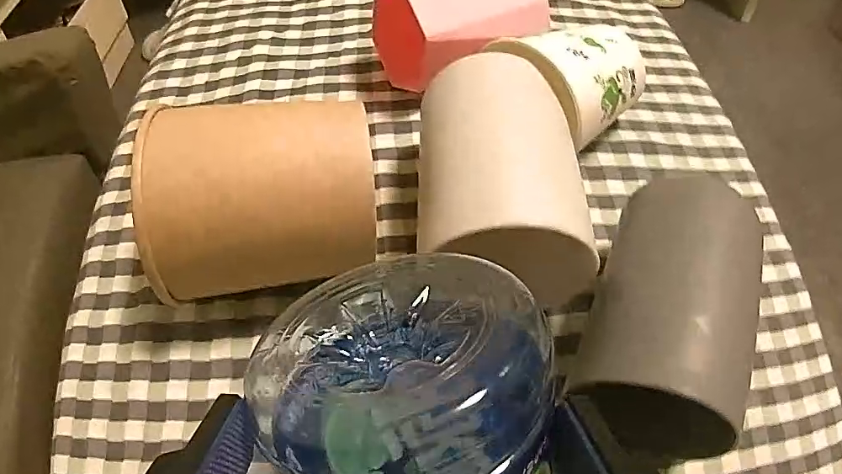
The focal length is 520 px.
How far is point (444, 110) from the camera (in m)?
0.210
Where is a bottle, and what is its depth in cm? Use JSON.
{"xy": [399, 394], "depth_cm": 9.8}
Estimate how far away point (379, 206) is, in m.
0.256
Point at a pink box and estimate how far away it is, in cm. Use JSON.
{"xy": [436, 22], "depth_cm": 24.5}
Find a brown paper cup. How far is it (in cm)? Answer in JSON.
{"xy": [245, 197], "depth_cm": 17.4}
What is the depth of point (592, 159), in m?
0.268
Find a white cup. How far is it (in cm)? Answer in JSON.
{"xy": [502, 189], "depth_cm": 17.7}
